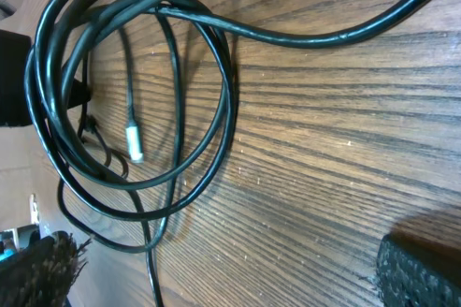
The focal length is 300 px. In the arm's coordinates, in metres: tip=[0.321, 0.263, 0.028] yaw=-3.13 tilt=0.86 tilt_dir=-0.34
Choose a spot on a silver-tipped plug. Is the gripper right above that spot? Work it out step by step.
Silver-tipped plug: at (133, 140)
Spot straight below the gripper: (304, 214)
Gap right in the image ~ -0.151 m
Gap up in the image ~ 0.009 m
Image right, in the arm's axes = (cos(yaw), sin(yaw)) = (cos(-3.13), sin(-3.13)) = (-1.000, -0.012)
Image up, in the arm's axes = (-sin(yaw), cos(yaw)) = (0.012, -1.000)
Move = gap right * image right + gap up * image up = -0.151 * (-1.000, -0.012) + 0.009 * (0.012, -1.000) = (0.151, -0.007) m
New position = tip + move = (0.321, 0.263) + (0.151, -0.007) = (0.472, 0.256) m
Distance to move = sqrt(0.151**2 + (-0.007)**2) = 0.151 m
Lined up (within 0.02 m)? 0.151 >= 0.02, so no
